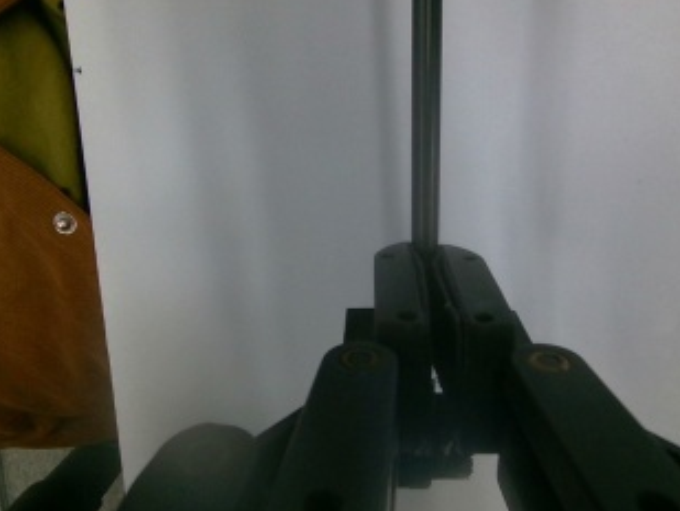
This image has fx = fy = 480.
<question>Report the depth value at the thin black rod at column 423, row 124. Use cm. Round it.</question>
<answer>Roughly 10 centimetres</answer>
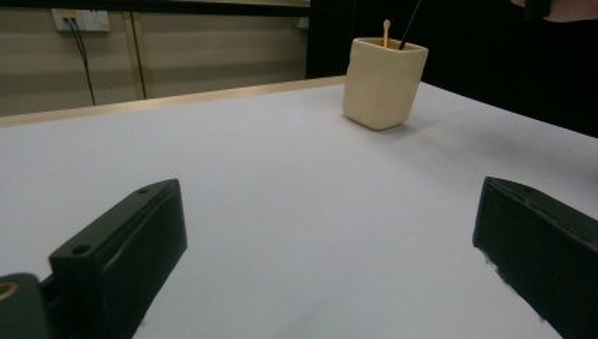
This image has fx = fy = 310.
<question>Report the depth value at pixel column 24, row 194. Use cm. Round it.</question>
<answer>Roughly 25 centimetres</answer>
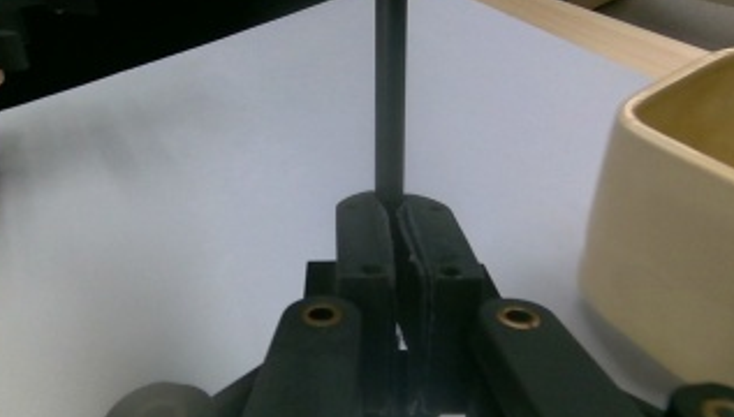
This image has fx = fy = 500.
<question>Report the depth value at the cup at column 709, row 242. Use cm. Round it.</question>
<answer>Roughly 17 centimetres</answer>
